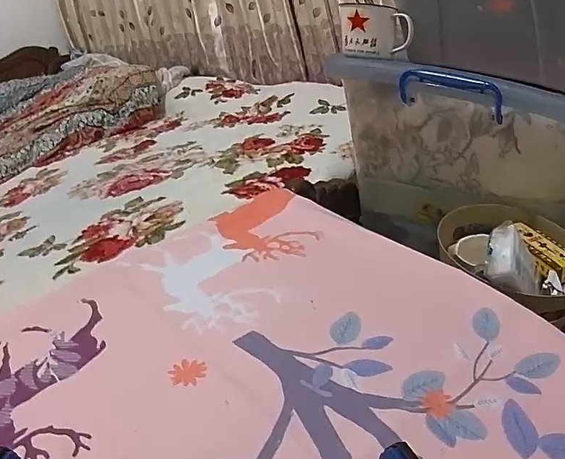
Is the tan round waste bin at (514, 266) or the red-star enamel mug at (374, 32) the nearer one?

Pretty sure it's the tan round waste bin.

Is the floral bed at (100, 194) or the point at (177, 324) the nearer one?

Pretty sure it's the point at (177, 324).

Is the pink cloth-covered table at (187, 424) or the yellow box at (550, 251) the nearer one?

Pretty sure it's the pink cloth-covered table.

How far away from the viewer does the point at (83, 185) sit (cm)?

It's about 107 cm away.

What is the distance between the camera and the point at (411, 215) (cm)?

It's roughly 74 cm from the lens.

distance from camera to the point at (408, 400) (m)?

0.31 m.

